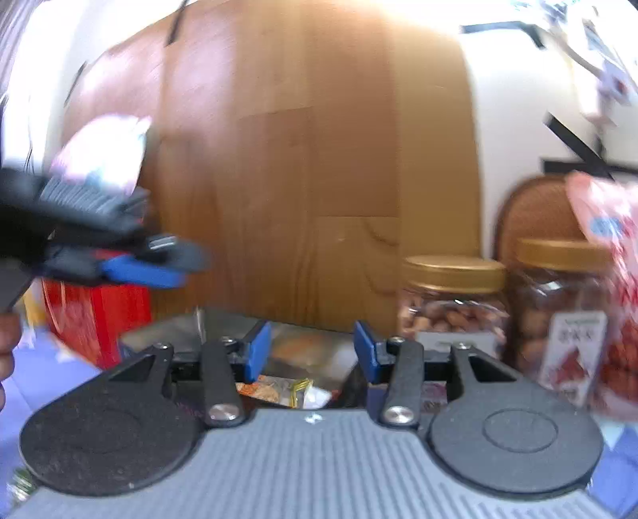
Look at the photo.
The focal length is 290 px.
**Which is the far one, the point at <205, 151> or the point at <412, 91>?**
The point at <205, 151>

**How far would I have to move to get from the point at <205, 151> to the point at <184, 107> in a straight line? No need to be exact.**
8 centimeters

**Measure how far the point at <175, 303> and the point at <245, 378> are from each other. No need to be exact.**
40 centimeters

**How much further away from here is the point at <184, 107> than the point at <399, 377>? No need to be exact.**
29 centimeters

